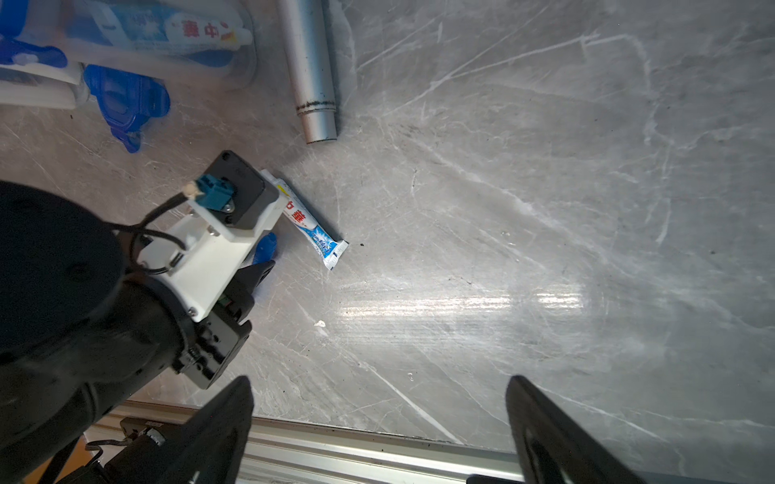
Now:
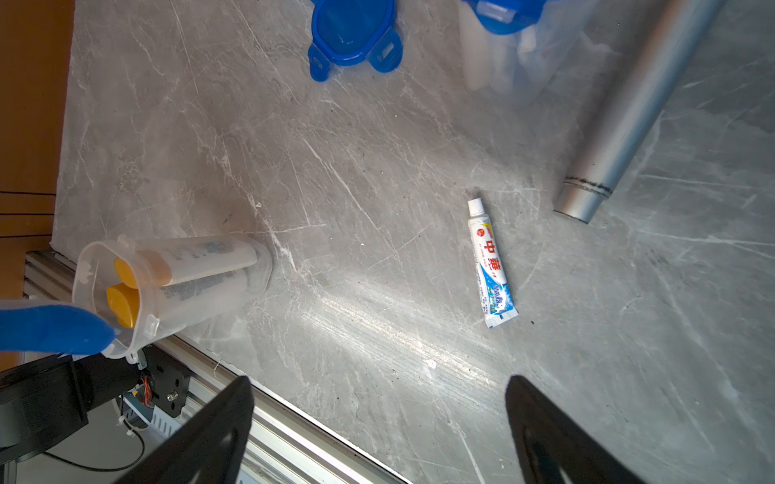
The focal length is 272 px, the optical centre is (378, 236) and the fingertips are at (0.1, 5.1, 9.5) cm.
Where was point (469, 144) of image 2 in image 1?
[243, 130]
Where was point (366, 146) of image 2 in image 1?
[188, 179]
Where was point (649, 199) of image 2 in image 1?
[374, 83]
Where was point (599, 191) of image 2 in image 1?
[318, 108]
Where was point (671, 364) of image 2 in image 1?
[471, 212]
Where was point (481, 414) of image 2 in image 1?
[375, 344]
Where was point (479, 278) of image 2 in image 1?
[303, 233]
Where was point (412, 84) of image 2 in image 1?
[185, 110]
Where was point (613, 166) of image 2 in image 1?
[315, 79]
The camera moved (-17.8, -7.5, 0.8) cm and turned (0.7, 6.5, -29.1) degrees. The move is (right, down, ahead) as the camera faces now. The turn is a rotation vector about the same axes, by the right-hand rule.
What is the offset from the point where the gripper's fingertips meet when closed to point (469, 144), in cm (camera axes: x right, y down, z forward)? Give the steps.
In image 1: (243, 130)
Lens distortion: small
Corrected for the turn = (243, 130) rotated by (-0.7, -6.5, 29.1) degrees = (278, 66)
Disparity in x = 278 - 469 = -191 px
Pixels from centre = 278 - 378 = -100 px
Depth = (focal length · move right - pixels from centre · move ahead) / disparity = (272 · (-17.8) - (-100) · 0.8) / (-191) = (-4841.6 - (-80)) / (-191) = -4761.6 / (-191) = 24.9 cm
Right of the camera ≈ 8.3 cm
Down from the camera ≈ -7.8 cm
Offset = (right, down, depth) - fingertips = (8.3, -7.8, 24.9) - (0.1, 5.1, 9.5) = (8.2, -12.9, 15.4) cm
Between the fingers? no
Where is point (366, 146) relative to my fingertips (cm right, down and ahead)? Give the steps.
In image 1: (188, 179)
Lens distortion: small
Corrected for the turn = (188, 179) rotated by (-0.7, -6.5, 29.1) degrees = (198, 78)
Disparity in x = 198 - 366 = -168 px
Pixels from centre = 198 - 378 = -180 px
Depth = (focal length · move right - pixels from centre · move ahead) / disparity = (272 · (-17.8) - (-180) · 0.8) / (-168) = (-4841.6 - (-144)) / (-168) = -4697.6 / (-168) = 28.0 cm
Right of the camera ≈ -1.3 cm
Down from the camera ≈ -8.6 cm
Offset = (right, down, depth) - fingertips = (-1.3, -8.6, 28.0) - (0.1, 5.1, 9.5) = (-1.4, -13.7, 18.5) cm
Between the fingers? no
